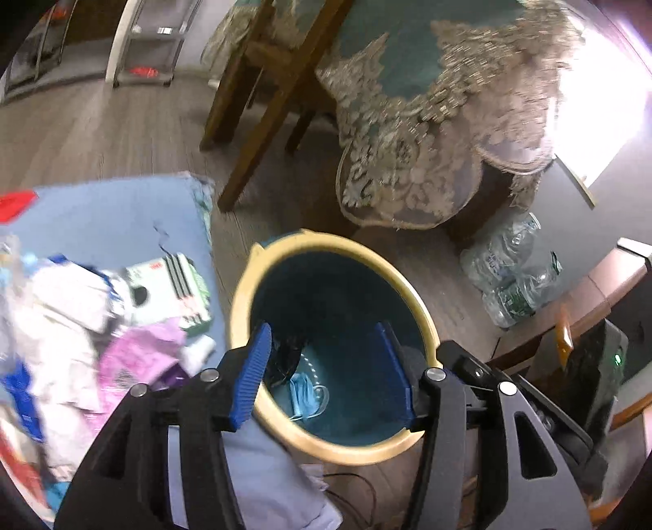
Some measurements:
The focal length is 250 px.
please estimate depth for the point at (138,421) Roughly 0.050 meters
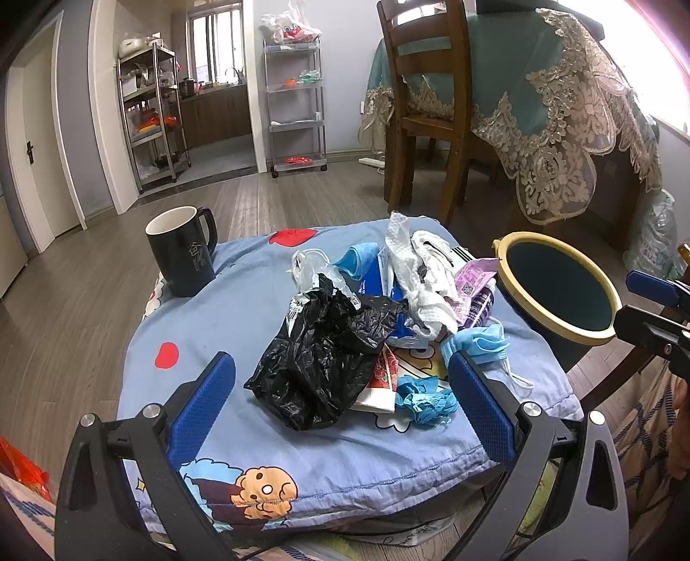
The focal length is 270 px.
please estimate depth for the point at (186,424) Roughly 0.064 meters
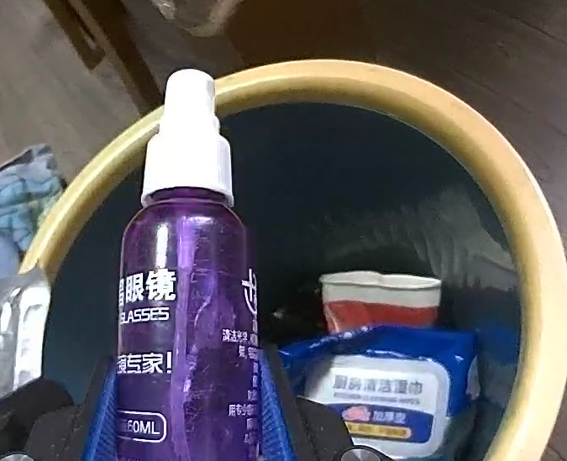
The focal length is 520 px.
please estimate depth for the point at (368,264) Roughly 0.379 meters
